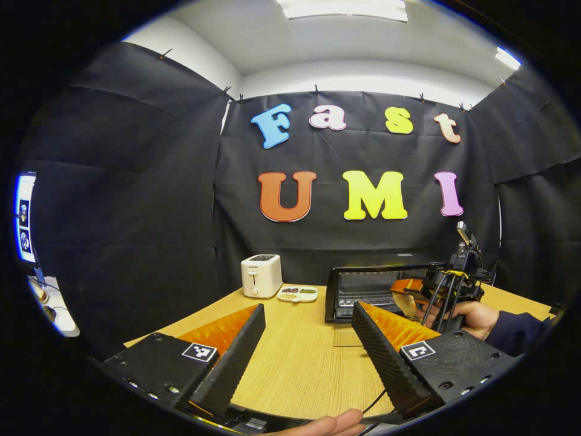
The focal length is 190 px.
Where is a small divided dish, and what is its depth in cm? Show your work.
Position in the image: (298, 293)
Endpoints: (276, 294), (318, 294)
Span in the image = 318 - 276 = 42 px
Physical span: about 14.6 cm
Distance from the camera = focal length * physical span / span in the image = 190 * 14.6 / 42 = 66.0 cm
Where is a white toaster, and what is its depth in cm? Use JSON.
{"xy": [261, 275], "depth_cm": 61.1}
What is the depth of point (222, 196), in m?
0.92
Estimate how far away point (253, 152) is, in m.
0.97
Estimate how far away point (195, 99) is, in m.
0.69
